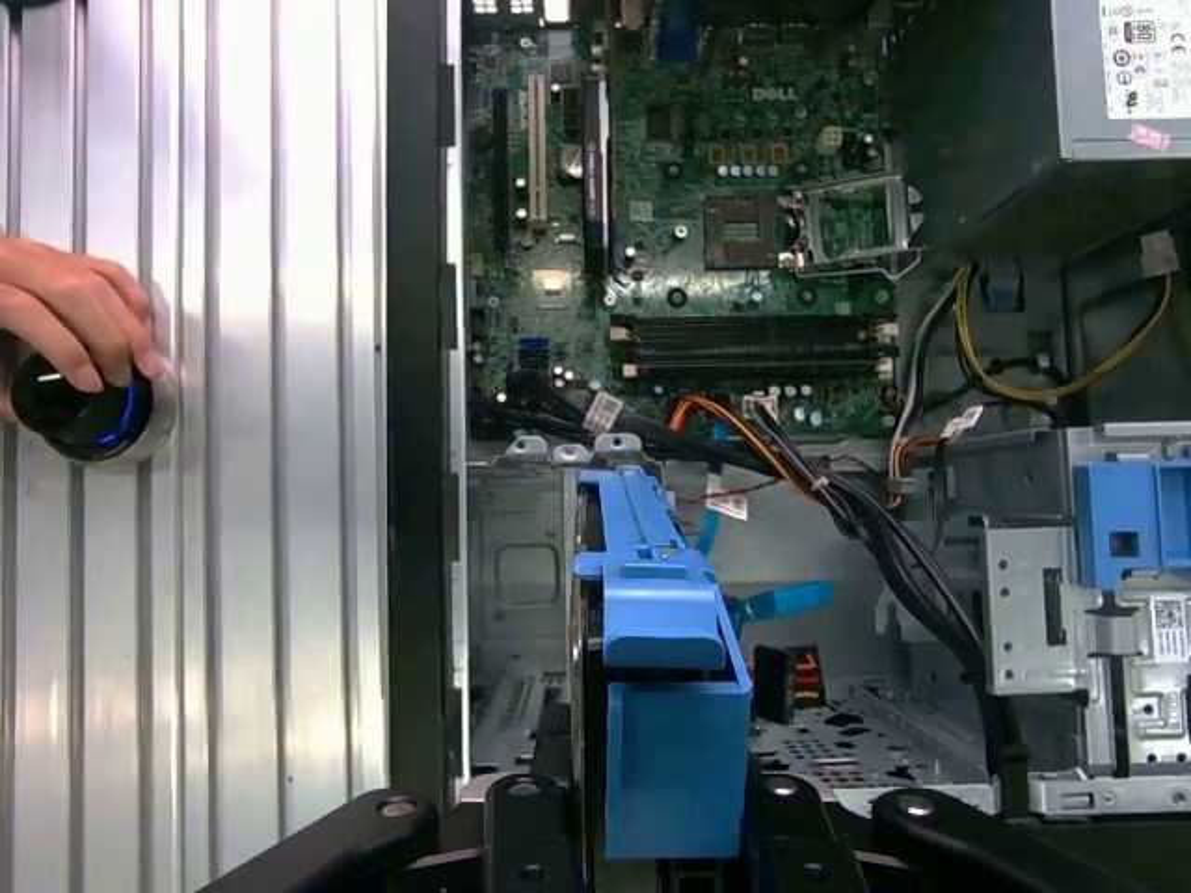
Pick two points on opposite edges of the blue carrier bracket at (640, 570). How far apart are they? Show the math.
Actual span ≈ 2.3 cm
Opposite edges: (577, 575), (705, 565)
Span in the image = sqrt((705 - 577)^2 + (575 - 565)^2) = 128 px
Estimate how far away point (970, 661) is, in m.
0.300
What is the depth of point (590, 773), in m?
0.114
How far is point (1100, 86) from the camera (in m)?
0.287
